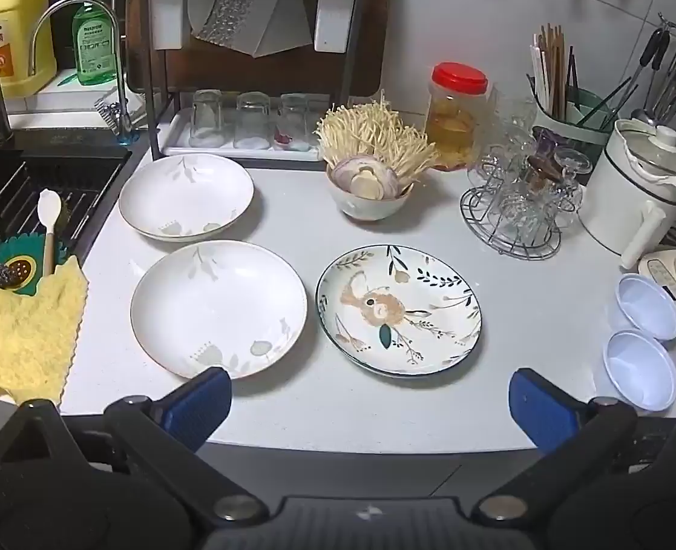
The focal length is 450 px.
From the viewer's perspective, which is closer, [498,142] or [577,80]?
[498,142]

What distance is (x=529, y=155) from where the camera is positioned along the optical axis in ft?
1.90

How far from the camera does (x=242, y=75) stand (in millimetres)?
653

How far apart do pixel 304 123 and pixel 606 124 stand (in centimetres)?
53.7

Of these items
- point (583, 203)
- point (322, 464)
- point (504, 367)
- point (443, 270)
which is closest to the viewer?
point (322, 464)

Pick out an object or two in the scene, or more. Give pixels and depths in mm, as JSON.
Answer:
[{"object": "dish rack", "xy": [252, 69], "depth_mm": 648}, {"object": "red-lidded jar", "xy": [457, 115], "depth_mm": 690}, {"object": "floral plate", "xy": [398, 309], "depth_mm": 511}]

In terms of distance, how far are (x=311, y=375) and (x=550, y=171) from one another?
15.83 inches

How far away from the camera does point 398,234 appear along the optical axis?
615 mm

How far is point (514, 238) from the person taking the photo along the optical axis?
60.6cm

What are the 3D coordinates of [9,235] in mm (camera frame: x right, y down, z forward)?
(-567, -64, 628)

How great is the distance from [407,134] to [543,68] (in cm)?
25.5

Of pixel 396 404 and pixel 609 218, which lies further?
pixel 609 218

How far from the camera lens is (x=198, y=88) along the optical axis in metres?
0.67

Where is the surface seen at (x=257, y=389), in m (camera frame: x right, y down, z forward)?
(-0.079, 0.111, 0.429)

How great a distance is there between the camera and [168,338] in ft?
1.46

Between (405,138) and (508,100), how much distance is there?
0.22 meters

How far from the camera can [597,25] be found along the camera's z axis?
0.62 metres

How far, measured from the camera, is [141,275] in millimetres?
511
